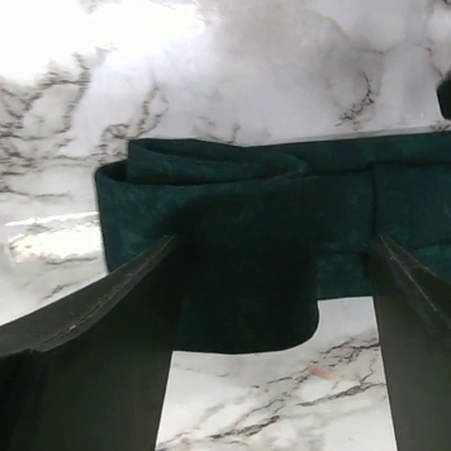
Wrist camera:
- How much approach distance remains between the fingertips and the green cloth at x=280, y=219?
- 1.2 centimetres
